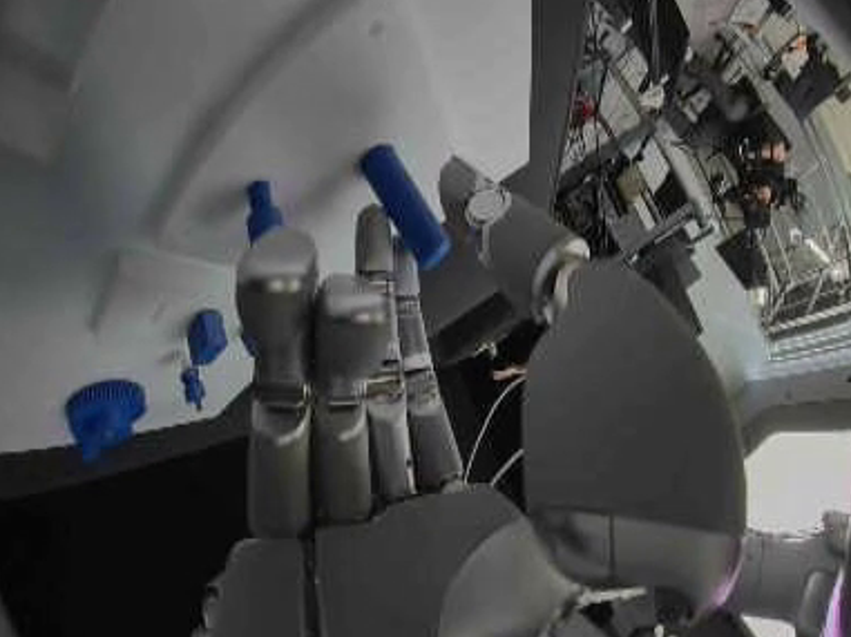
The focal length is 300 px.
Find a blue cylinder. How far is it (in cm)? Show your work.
Location: (421, 231)
Edges: (370, 151), (439, 260)
Size in the image = √((439 - 370)² + (260 - 151)²) = 129 px
Real size ≈ 4.9 cm
Distance = focal length × real size / size in the image = 300 × 4.9 / 129 = 11.4 cm
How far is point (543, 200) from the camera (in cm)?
31.1
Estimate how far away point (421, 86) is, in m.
0.107
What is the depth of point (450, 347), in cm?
150.1
